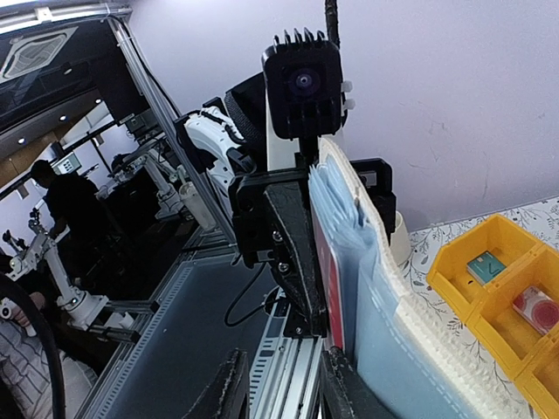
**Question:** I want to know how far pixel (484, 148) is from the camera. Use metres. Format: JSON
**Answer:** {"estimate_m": 0.535}

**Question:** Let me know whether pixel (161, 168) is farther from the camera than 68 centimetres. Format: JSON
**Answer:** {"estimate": true}

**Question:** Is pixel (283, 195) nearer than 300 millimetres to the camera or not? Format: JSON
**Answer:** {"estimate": true}

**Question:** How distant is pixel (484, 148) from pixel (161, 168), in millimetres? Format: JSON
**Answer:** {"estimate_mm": 1222}

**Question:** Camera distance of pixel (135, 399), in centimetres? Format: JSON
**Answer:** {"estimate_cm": 50.3}

